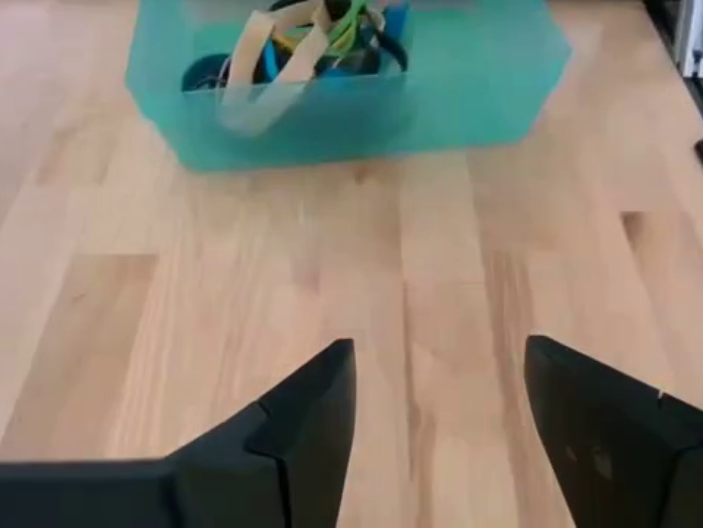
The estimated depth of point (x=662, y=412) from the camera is 64 millimeters.
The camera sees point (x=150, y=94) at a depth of 261 millimeters.
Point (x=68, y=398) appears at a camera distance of 239 millimeters.
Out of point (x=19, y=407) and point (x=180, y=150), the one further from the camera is point (x=180, y=150).
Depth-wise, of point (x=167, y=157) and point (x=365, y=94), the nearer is point (x=365, y=94).
